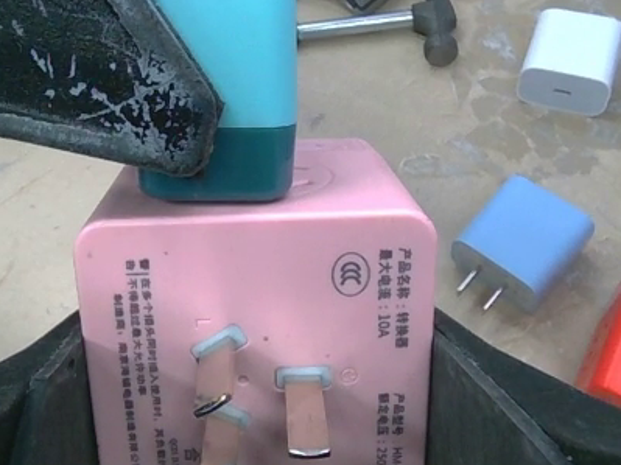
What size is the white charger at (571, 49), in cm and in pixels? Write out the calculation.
Physical size ≈ 4.8 cm
Edge pixels: (560, 109), (579, 13)
Size in pixels = √((579 - 560)² + (109 - 13)²) = 98 px
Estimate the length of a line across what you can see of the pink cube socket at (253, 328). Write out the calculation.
Physical size ≈ 5.9 cm
Edge pixels: (85, 337), (432, 320)
Size in pixels = √((432 - 85)² + (337 - 320)²) = 347 px
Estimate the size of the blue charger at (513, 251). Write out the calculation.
Physical size ≈ 4.8 cm
Edge pixels: (486, 286), (558, 196)
Size in pixels = √((558 - 486)² + (286 - 196)²) = 115 px
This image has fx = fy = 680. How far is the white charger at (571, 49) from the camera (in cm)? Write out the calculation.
Distance from the camera = focal length · physical size / size in pixels = 680 · 4.8 / 98 = 33.3 cm
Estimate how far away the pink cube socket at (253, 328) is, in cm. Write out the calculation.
Distance from the camera = focal length · physical size / size in pixels = 680 · 5.9 / 347 = 11.6 cm
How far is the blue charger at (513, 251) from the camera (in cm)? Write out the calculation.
Distance from the camera = focal length · physical size / size in pixels = 680 · 4.8 / 115 = 28.4 cm
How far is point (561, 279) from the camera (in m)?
0.278
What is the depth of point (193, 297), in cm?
11.3
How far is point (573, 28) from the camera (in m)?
0.328
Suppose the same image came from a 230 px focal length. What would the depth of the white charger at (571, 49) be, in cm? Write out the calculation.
Distance from the camera = focal length · physical size / size in pixels = 230 · 4.8 / 98 = 11.3 cm
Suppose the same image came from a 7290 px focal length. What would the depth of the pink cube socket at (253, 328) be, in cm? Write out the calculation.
Distance from the camera = focal length · physical size / size in pixels = 7290 · 5.9 / 347 = 124.0 cm
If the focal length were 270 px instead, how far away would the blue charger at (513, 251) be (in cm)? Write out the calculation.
Distance from the camera = focal length · physical size / size in pixels = 270 · 4.8 / 115 = 11.3 cm
